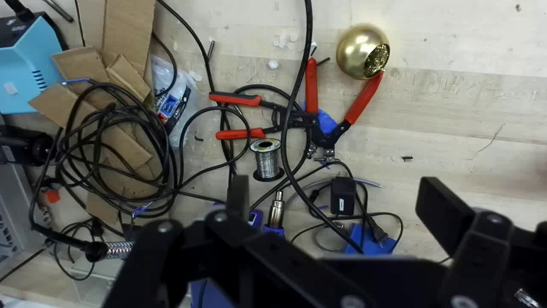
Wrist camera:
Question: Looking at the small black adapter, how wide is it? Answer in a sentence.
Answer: The true width of the small black adapter is 1.6in.

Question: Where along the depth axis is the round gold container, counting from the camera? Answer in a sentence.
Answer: The round gold container lies at roughly 14.9in from the camera.

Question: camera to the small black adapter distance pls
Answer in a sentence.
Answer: In camera coordinates, the small black adapter has a depth of 19.3in.

